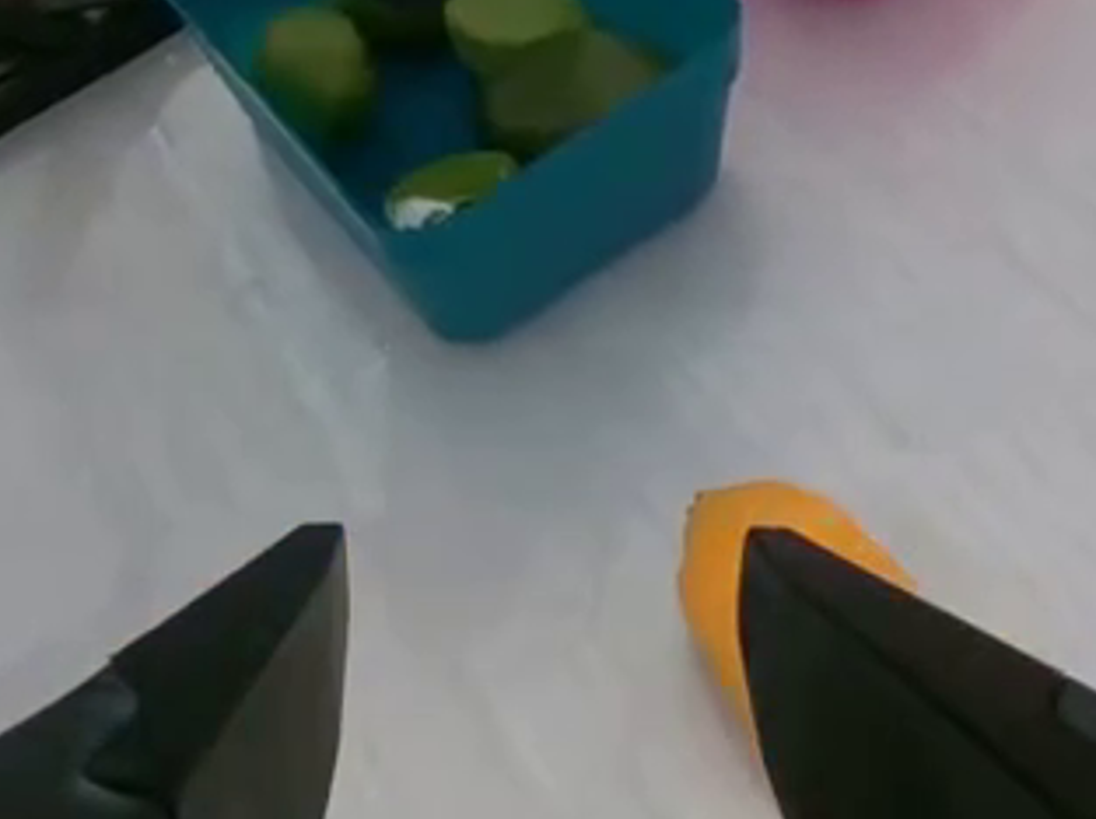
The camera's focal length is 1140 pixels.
Prompt: What width must the gripper clear to close on the dark green fruit seen at (313, 61)? Answer in a sentence.
Response: A gripper closing on the dark green fruit seen at (313, 61) needs an opening of about 0.049 m.

Prompt: What's the depth of the teal basket in this frame? Answer in a sentence.
Response: From where the picture was taken, the teal basket is about 0.324 m away.

